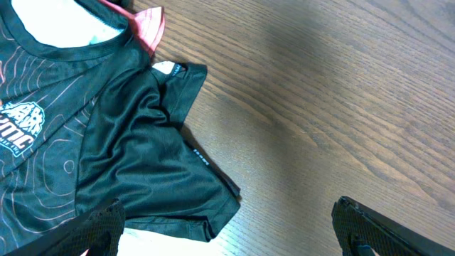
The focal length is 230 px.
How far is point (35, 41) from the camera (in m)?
0.27
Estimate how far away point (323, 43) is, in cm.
30.2
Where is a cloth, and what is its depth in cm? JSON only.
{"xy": [95, 107], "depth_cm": 26.1}
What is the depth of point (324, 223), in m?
0.27
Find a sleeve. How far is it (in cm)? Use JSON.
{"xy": [141, 167], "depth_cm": 27.2}
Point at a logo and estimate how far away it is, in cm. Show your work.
Pixel: (23, 114)
Opposite edges: (22, 103), (22, 152)
Apparent size = 152 − 103 = 49 px
Actual size ≈ 5.7 cm
Depth = focal length × actual size ÷ apparent size = 230 × 5.7 ÷ 49 = 26.8 cm
